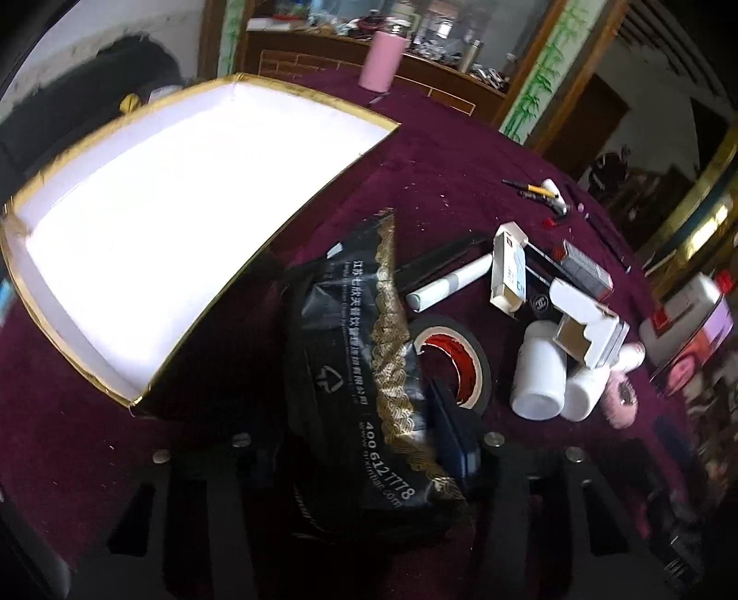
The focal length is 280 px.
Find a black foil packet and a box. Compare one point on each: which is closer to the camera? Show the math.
Black foil packet: at (370, 476), depth ≈ 7.7 cm
Box: at (508, 257), depth ≈ 19.9 cm
Comparison: 7.7 < 19.9
Closer to the camera: black foil packet
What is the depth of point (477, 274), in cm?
19.7
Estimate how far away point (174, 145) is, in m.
0.185
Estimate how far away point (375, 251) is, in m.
0.107
